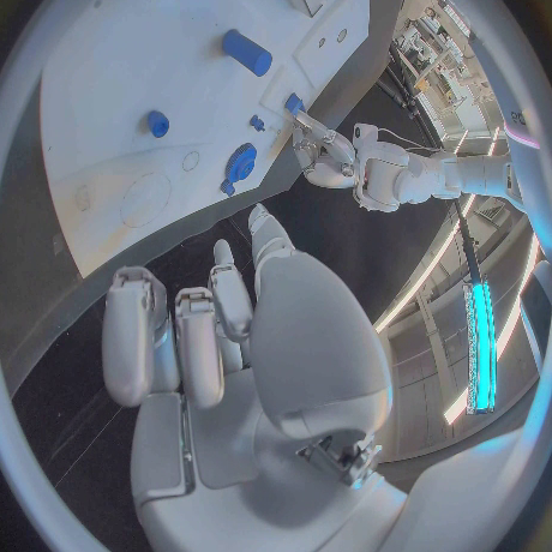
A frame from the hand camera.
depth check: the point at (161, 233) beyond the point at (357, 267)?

No.

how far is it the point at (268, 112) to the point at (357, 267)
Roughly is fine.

Around 0.92m, point to point.

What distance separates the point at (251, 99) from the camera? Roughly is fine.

It's 0.15m away.

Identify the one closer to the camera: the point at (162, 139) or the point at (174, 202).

Looks like the point at (162, 139).

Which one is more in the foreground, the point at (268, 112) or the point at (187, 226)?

The point at (268, 112).

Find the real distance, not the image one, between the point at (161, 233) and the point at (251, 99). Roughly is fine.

Around 0.20m, point to point.

